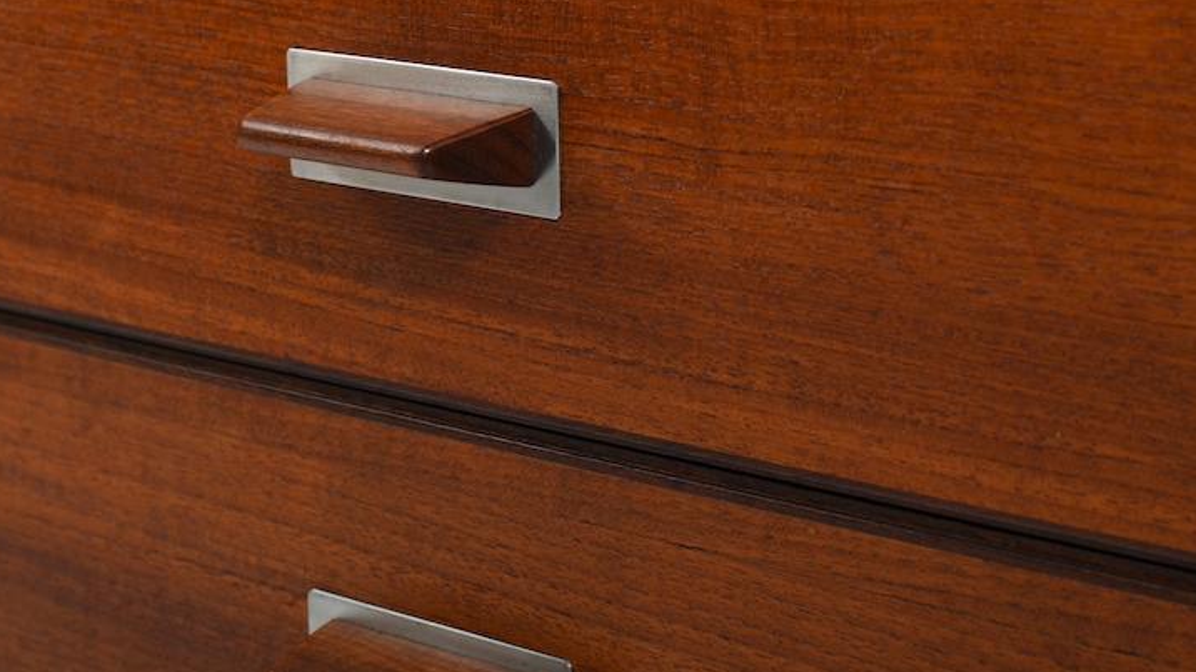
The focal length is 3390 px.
The distance from the camera to the rosewood handle grip seen at (401, 134) is 0.783 m.
The distance from the camera to point (392, 566) is 0.836 m.
From the viewpoint of this photo, point (994, 197) is 0.733 m away.
In this image, the depth of point (1080, 539) is roughly 0.738 m.
In camera coordinates, point (974, 59) has a depth of 0.732 m.
